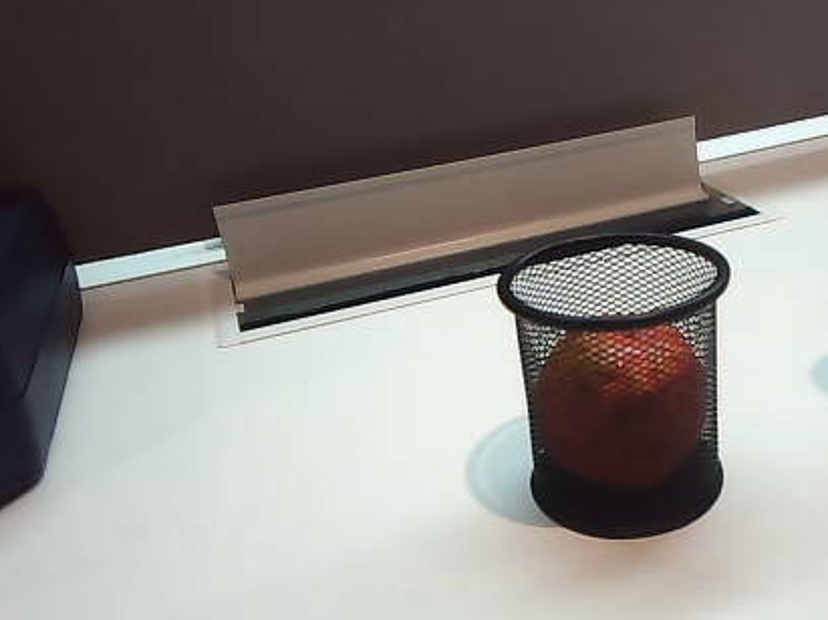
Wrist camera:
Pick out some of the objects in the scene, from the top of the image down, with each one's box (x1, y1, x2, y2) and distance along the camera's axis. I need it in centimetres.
1. black mesh pen holder: [498, 234, 729, 537], 33.2 cm
2. red apple: [536, 324, 705, 487], 34.4 cm

